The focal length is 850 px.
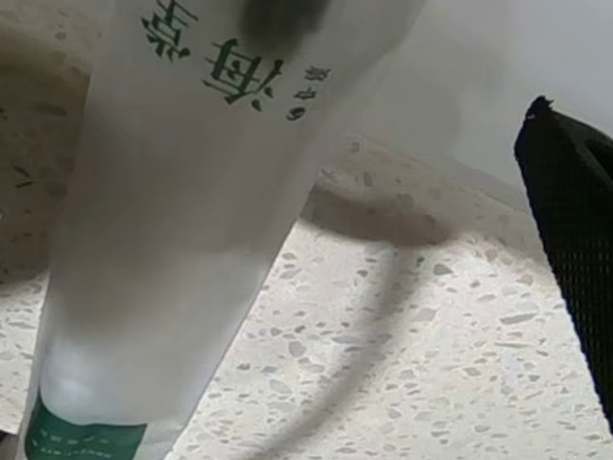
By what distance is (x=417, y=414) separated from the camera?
21.4 centimetres

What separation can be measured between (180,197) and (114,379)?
5.7 centimetres

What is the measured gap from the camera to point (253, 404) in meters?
0.208

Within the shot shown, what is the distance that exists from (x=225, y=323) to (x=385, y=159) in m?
0.040

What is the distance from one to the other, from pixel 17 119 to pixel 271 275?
5.9 cm

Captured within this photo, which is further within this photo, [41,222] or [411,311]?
[411,311]

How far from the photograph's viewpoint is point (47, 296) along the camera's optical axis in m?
0.164

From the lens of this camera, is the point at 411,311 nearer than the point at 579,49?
Yes

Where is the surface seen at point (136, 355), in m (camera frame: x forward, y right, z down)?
(0.158, -0.032, 0.023)

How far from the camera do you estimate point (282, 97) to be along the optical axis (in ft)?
0.341

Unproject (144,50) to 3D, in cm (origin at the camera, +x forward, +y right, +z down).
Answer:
(10.7, -2.1, -2.3)

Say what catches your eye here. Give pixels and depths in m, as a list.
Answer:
- long narrow packet (206, 151): 0.114 m

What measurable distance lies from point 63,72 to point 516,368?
121 mm

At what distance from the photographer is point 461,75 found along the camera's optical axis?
0.197 m

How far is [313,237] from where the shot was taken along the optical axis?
6.16 inches

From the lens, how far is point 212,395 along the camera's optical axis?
0.670 ft

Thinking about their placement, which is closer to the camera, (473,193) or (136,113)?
(136,113)

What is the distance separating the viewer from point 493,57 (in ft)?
0.685
